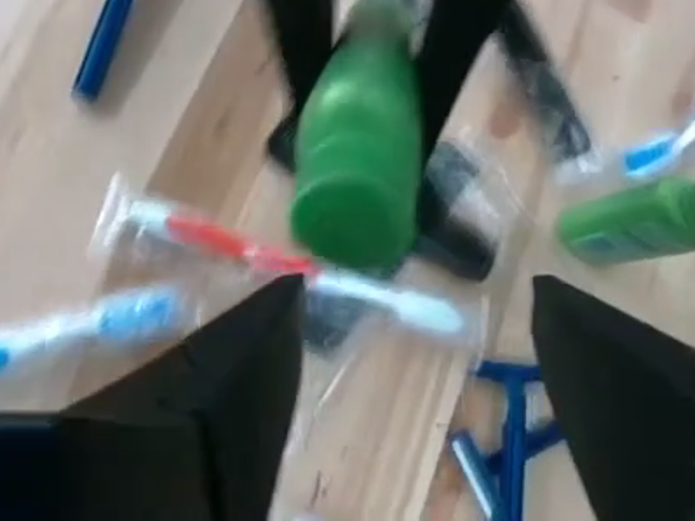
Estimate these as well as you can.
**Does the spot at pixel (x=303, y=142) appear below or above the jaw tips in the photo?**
Above

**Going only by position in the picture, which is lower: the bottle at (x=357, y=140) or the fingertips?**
The fingertips

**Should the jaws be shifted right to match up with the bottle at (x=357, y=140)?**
No

